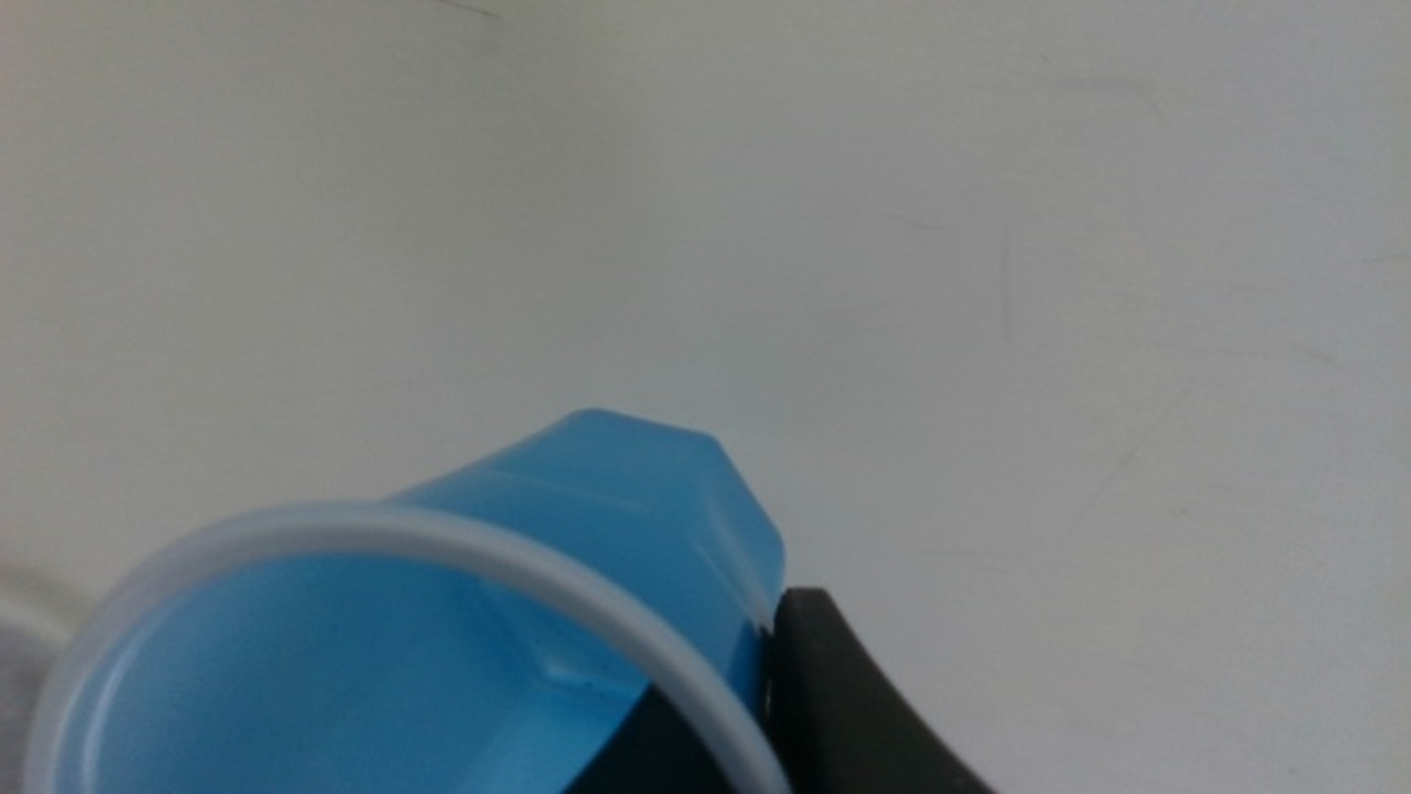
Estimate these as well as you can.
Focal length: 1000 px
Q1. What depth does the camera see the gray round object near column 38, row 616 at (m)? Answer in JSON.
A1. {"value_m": 0.209}

